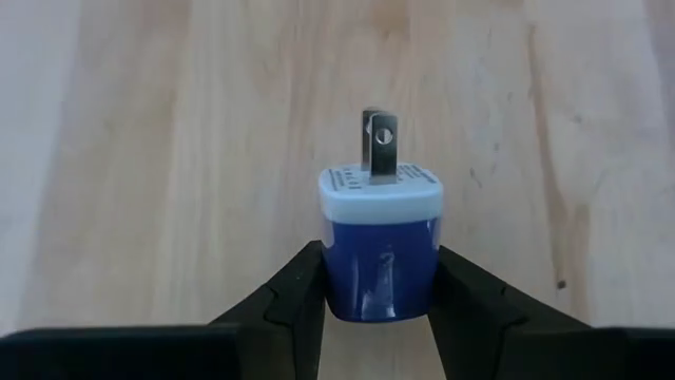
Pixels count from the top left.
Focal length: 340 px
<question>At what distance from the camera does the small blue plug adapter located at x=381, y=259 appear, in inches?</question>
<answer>Close to 3.1 in.</answer>
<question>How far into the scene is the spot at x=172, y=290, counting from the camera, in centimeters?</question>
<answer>Its depth is about 11.7 cm.</answer>
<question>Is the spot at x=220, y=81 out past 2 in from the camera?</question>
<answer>yes</answer>
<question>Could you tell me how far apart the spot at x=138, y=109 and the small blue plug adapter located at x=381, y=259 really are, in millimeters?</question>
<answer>I'd say 114 mm.</answer>
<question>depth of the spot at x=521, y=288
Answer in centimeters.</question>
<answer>Close to 11.2 cm.</answer>
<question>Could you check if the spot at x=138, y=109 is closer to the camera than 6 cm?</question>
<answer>no</answer>
